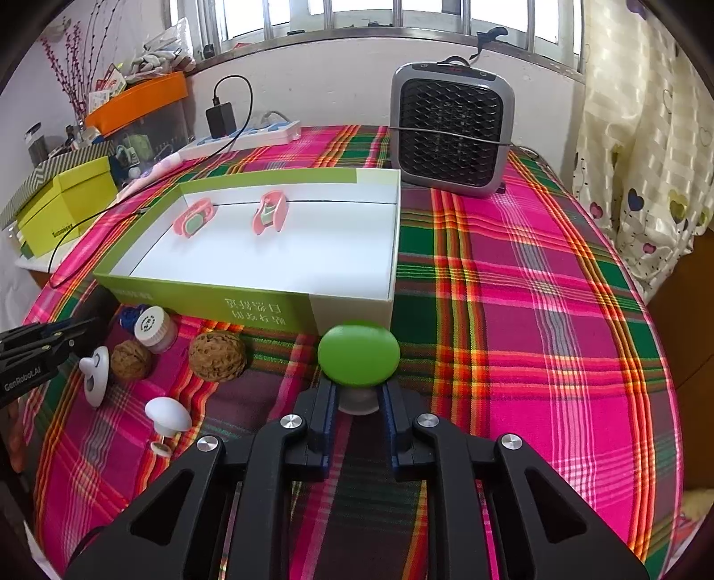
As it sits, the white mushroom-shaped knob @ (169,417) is 2.1 centimetres tall.
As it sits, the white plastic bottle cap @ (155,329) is 1.8 centimetres tall.
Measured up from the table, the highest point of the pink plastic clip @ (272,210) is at 1.9 centimetres.
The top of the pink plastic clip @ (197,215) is 1.9 centimetres above the table.
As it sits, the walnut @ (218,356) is 2.5 centimetres tall.
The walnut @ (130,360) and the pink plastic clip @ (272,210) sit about 15.9 centimetres from each other.
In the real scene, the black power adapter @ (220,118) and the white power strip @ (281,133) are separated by 14.0 centimetres, point to point.
